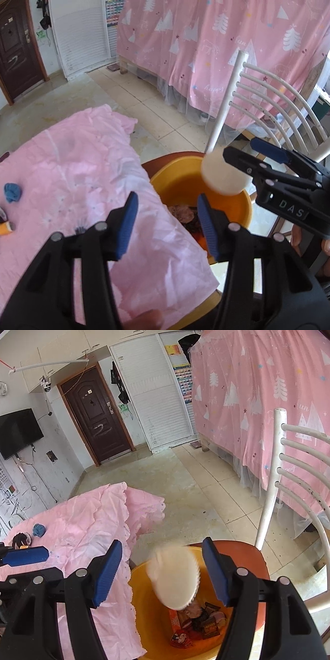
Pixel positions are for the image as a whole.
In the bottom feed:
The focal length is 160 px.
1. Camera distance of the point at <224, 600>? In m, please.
0.062 m
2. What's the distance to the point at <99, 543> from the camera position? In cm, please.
21.8 cm
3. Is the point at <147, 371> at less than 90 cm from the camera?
no
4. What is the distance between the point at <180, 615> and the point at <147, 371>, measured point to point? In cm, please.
263.4 cm
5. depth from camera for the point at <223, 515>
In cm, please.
114.3 cm
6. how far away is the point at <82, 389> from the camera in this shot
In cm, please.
214.7 cm
